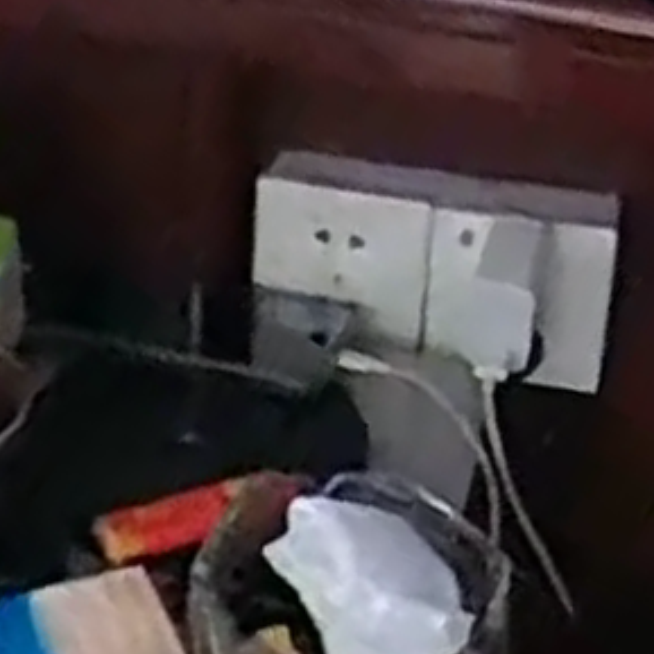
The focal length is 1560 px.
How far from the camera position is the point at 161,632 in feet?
1.84

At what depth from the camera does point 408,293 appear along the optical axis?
75.5 cm

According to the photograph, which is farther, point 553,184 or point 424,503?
point 553,184

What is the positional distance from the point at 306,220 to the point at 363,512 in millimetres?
216

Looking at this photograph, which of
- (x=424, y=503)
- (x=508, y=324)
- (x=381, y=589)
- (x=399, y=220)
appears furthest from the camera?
(x=399, y=220)

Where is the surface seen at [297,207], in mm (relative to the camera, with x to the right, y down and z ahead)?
(-14, -58, 755)

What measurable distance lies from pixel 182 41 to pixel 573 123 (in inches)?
7.27

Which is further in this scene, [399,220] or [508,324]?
[399,220]

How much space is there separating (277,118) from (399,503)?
0.22 metres

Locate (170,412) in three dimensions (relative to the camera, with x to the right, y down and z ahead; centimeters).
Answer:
(-6.8, 3.7, 68.8)

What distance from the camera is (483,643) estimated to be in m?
0.55

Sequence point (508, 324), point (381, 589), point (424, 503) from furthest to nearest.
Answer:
point (508, 324)
point (424, 503)
point (381, 589)

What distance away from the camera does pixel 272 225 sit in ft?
2.50

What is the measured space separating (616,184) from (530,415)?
5.37 inches

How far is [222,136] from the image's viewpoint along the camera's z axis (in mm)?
770

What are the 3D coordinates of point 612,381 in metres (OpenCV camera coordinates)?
(0.137, 0.026, 0.761)

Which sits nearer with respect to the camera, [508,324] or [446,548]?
[446,548]

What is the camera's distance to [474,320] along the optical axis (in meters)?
0.69

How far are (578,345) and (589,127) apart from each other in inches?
5.09

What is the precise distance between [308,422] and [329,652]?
0.15m

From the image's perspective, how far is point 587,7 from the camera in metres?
0.60

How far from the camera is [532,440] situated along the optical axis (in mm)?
786

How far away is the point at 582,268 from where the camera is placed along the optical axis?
73.2cm
